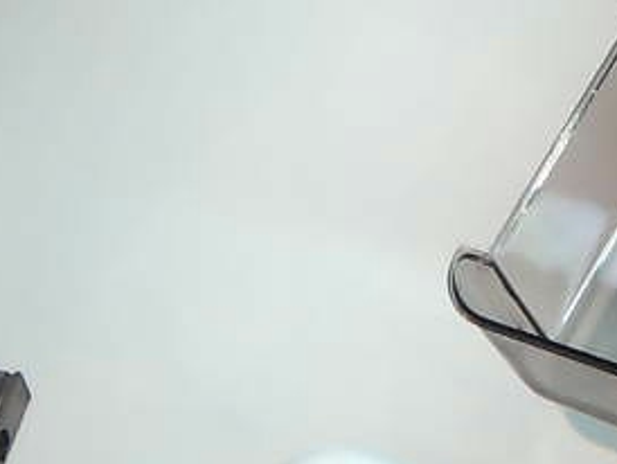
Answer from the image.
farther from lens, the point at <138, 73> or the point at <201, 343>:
point at <138, 73>
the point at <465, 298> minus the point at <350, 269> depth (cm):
-15.9
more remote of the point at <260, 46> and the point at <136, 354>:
point at <260, 46>
